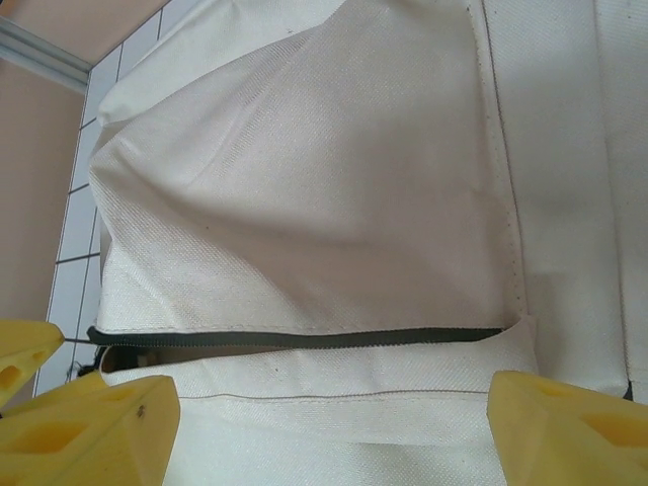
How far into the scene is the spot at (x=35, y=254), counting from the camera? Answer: 583 mm or so.
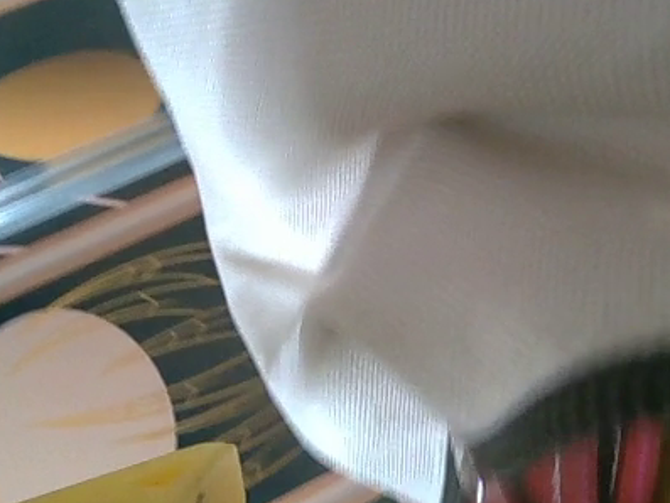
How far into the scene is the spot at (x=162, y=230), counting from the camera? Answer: 740 mm or so.
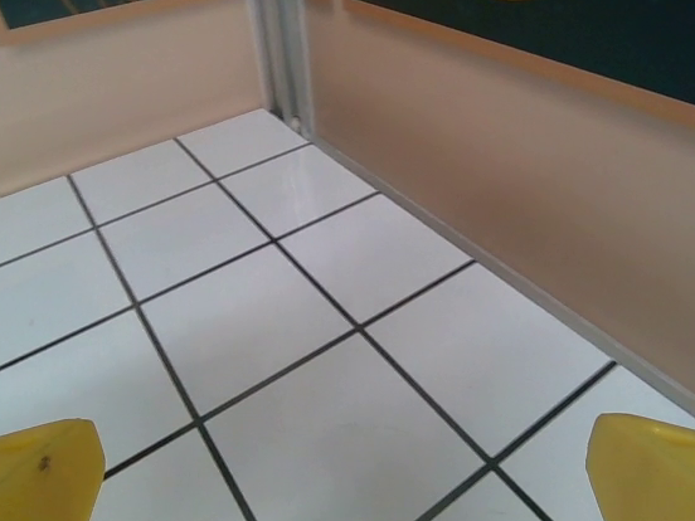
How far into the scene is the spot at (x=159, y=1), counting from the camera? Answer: 437 mm or so.
